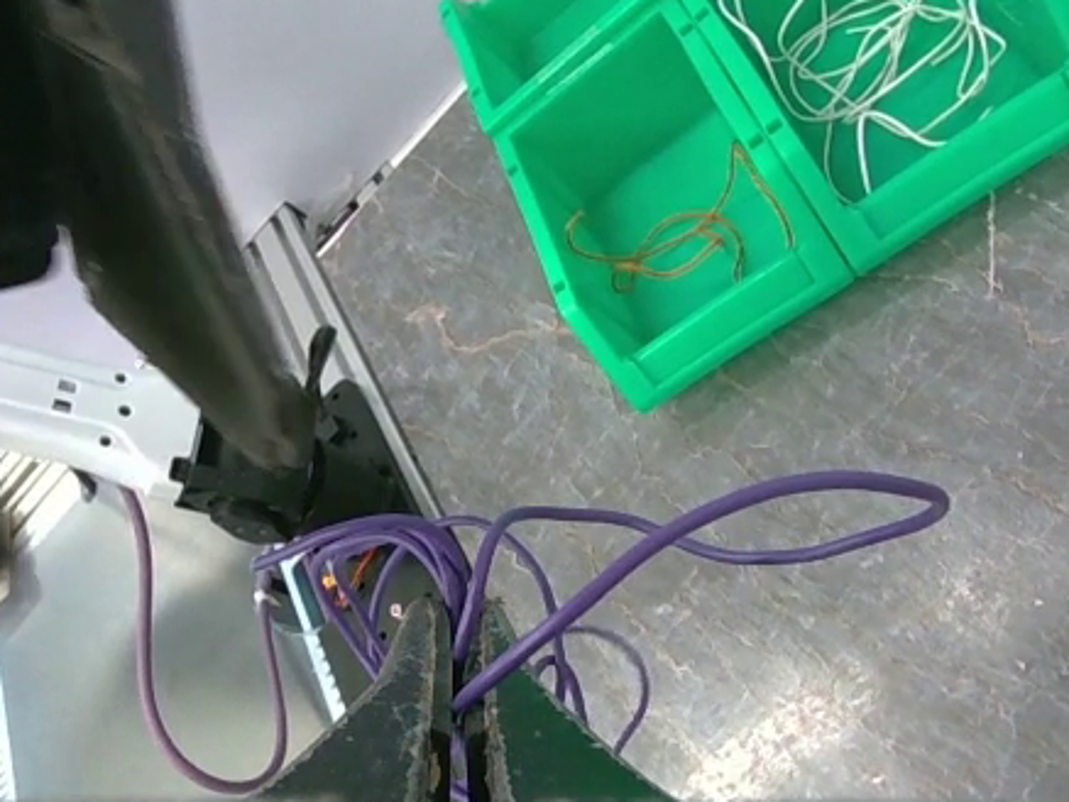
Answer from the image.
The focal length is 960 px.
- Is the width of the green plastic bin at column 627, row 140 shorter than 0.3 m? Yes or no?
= yes
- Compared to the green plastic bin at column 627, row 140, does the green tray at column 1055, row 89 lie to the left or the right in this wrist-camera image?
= right
